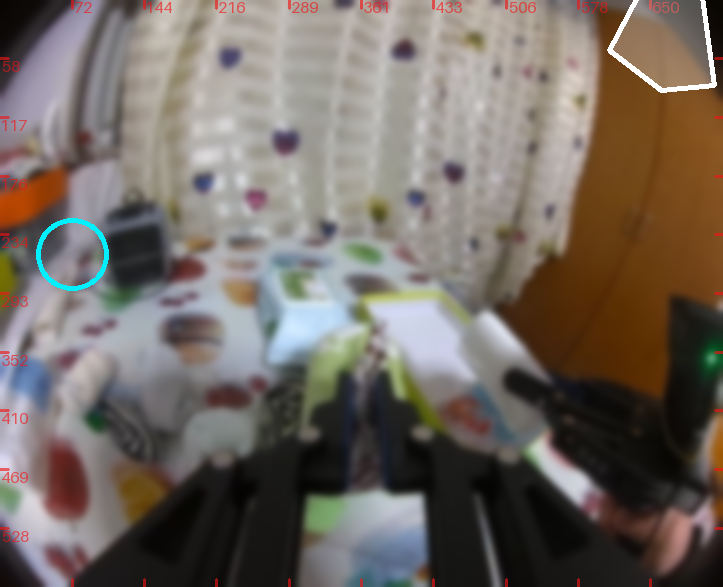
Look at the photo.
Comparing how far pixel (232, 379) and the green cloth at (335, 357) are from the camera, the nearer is the green cloth at (335, 357).
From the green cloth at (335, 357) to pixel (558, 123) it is 99.0 centimetres.
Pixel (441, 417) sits 26.7 centimetres from the camera.
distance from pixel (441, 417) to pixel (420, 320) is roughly 19.0 centimetres
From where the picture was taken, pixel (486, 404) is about 27.6 centimetres away.
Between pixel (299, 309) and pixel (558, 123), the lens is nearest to pixel (299, 309).
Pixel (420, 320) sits 43.2 centimetres from the camera.
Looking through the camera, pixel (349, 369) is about 13.3 centimetres away.
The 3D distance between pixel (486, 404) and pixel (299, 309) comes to 23.1 centimetres.
